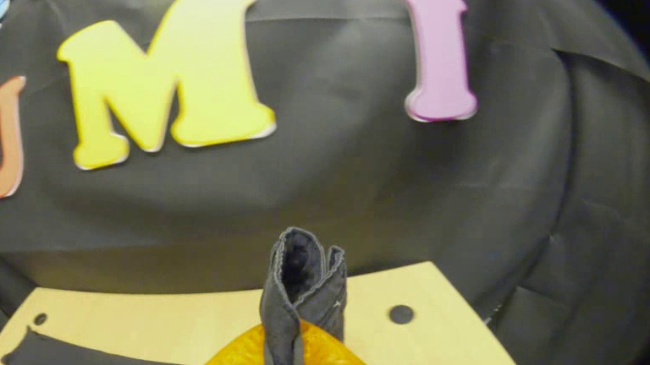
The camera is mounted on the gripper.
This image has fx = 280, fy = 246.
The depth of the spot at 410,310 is 0.45 m.
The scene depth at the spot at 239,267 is 0.47 m.
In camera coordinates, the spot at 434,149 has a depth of 0.46 m.
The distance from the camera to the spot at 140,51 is 0.30 m.
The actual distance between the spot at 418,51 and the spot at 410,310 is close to 0.52 m.
